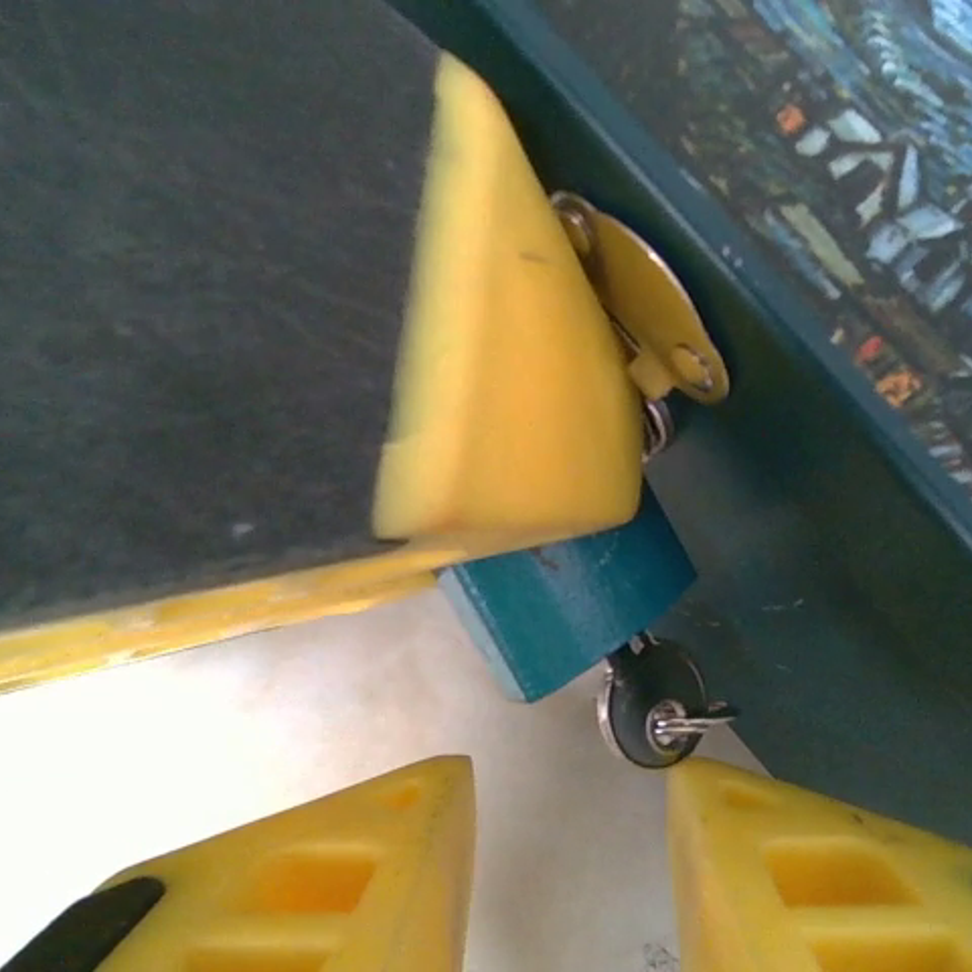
Which way should a virtual pan shift the view, right or left, so that the tin located at (932,304) drifts toward the edge? Format: JSON
=> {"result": "left"}
Counting pixel columns from the left edge, does the tin located at (932,304) come after the middle column? Format: JSON
=> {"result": "yes"}
